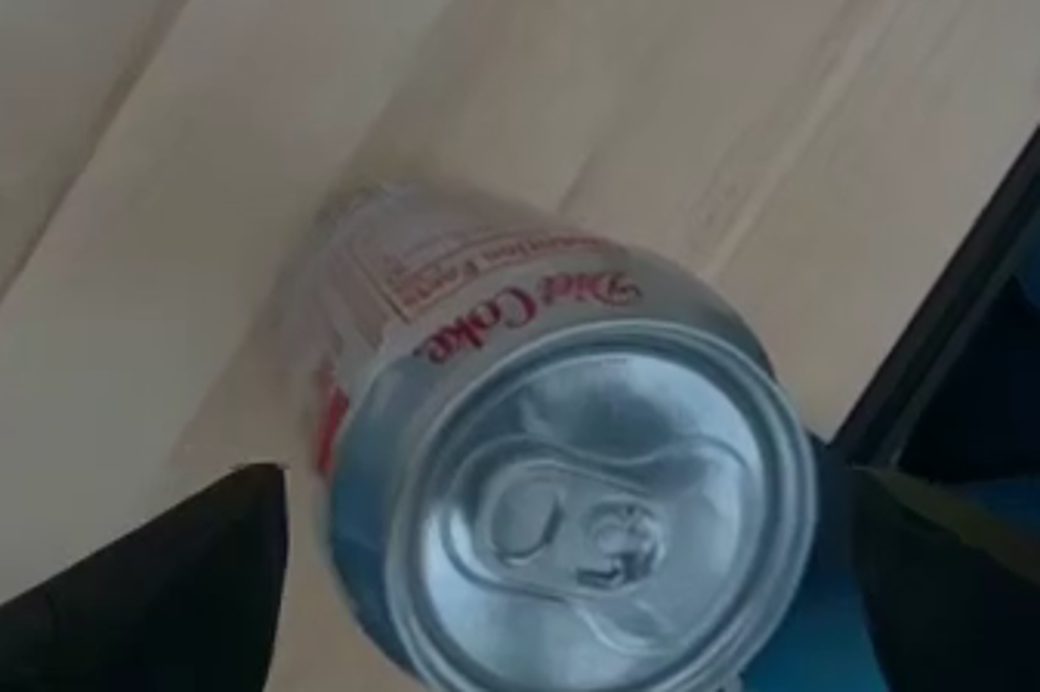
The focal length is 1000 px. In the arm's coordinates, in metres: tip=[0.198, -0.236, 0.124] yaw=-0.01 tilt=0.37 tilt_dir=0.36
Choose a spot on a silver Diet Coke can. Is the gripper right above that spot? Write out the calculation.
Silver Diet Coke can: pixel (563, 455)
Where the gripper would land: (558, 491)
Gap right in the picture ≈ 0.000 m
Gap up in the picture ≈ 0.004 m
Picture right, in the arm's axes = (cos(yaw), sin(yaw)) = (cos(-0.01), sin(-0.01)) = (1.000, -0.010)
Picture up, in the arm's axes = (-sin(yaw), cos(yaw)) = (0.010, 1.000)
Move = gap right × picture right + gap up × picture up = 0.000 × (1.000, -0.010) + 0.004 × (0.010, 1.000) = (0.000, 0.004) m
New position = tip + move = (0.198, -0.236) + (0.000, 0.004) = (0.198, -0.232) m
Length of the move = √(0.000² + 0.004²) = 0.004 m
Lined up (within 0.02 m)? 0.004 < 0.02, so yes
